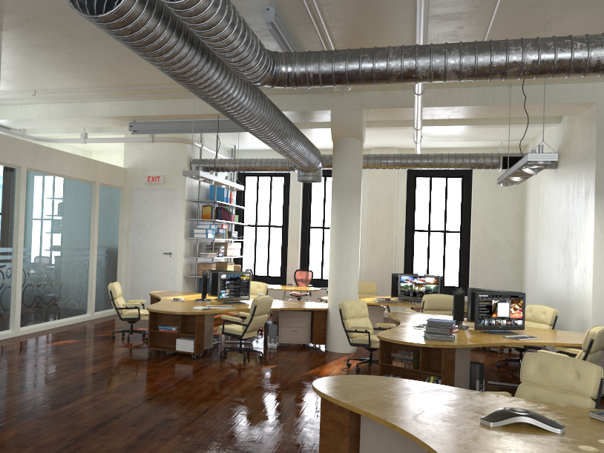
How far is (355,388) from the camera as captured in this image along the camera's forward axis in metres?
5.29

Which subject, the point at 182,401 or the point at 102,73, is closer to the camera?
the point at 182,401

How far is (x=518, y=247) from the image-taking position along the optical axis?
17.6 meters

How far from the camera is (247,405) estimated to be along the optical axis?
7.43m

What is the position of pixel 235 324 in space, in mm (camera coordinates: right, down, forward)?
(-1059, 1566, 10503)

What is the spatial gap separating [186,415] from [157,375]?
1.98 metres

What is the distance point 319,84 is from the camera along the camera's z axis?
6.45m

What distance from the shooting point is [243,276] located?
466 inches

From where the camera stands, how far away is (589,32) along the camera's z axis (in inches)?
332

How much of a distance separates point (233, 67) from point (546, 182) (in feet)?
34.4

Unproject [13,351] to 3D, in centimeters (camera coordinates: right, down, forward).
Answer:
(-441, 195, 955)

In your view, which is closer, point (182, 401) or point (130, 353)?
point (182, 401)

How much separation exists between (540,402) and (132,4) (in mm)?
4144

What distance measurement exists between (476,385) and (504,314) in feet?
3.97

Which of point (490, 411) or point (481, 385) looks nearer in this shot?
point (490, 411)

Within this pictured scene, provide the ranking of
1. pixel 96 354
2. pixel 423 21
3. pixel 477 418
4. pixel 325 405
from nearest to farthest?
pixel 477 418, pixel 325 405, pixel 423 21, pixel 96 354

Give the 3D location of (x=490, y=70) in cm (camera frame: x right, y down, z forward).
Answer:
(161, -136, 615)

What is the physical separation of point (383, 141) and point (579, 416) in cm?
1235

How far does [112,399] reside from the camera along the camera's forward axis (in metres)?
7.17

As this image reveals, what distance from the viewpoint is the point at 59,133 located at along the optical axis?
15189 millimetres

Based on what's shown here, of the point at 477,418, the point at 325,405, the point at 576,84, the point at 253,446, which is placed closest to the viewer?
the point at 477,418

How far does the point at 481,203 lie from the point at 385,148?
8.98 feet

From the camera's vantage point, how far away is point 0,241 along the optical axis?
10.5 meters
